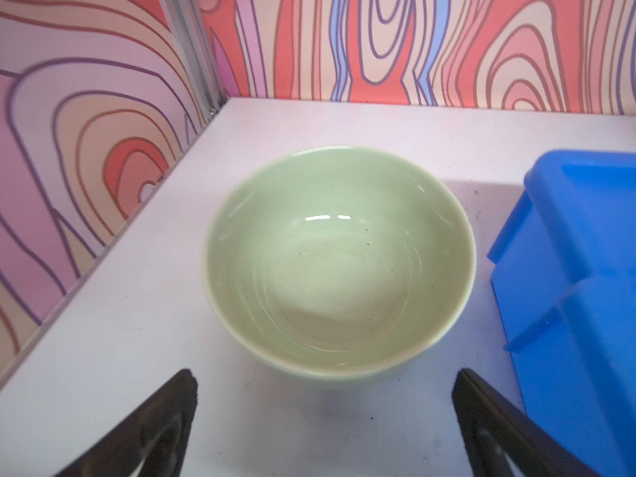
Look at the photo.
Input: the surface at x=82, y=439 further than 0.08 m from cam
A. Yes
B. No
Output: A. Yes
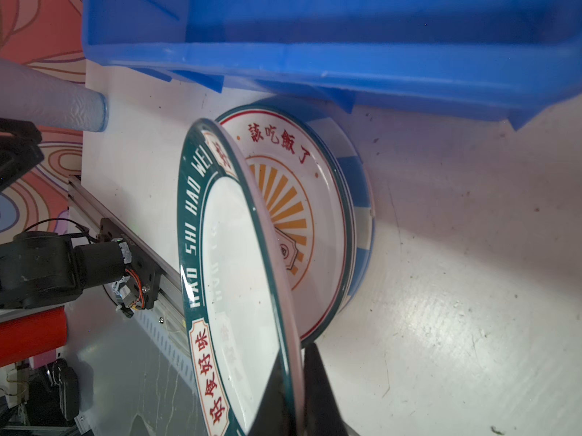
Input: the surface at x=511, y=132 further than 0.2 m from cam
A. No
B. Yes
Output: A. No
